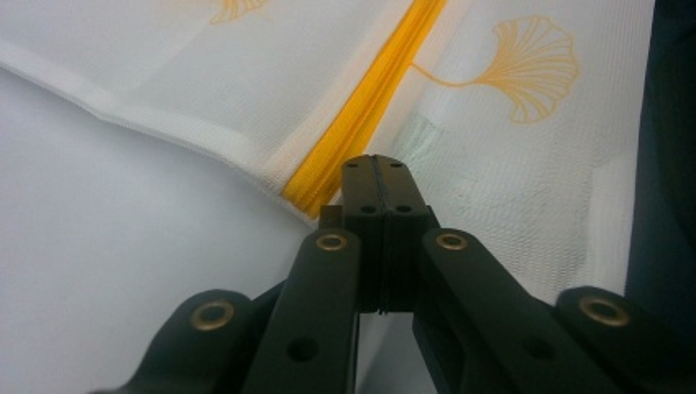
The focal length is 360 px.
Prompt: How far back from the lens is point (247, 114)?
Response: ~12.7 centimetres

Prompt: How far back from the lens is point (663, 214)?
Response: ~17.1 centimetres

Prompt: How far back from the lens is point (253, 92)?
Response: ~13.1 centimetres

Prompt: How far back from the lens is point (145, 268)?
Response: ~10.5 centimetres

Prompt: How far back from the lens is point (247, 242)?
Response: ~11.0 centimetres

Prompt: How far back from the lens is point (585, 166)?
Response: ~12.3 centimetres

